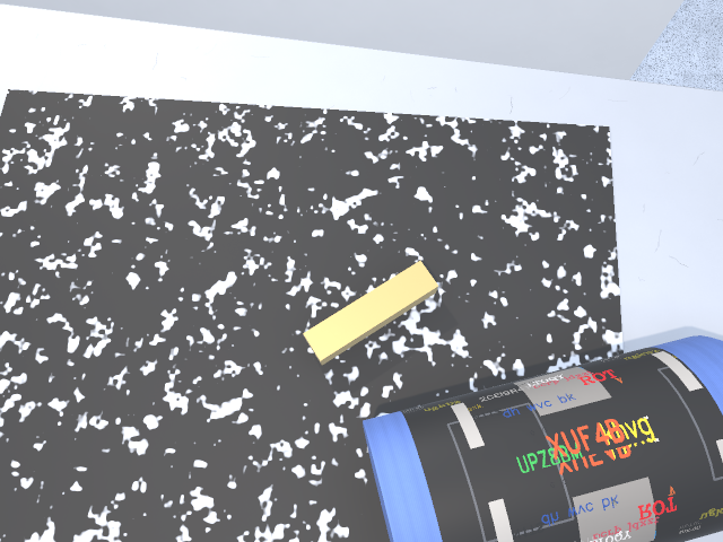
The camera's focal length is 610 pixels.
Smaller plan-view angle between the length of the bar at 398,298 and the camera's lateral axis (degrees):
33
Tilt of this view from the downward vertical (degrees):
18
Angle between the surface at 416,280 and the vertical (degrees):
90
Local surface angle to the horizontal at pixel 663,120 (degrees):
0
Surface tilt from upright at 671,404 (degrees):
69
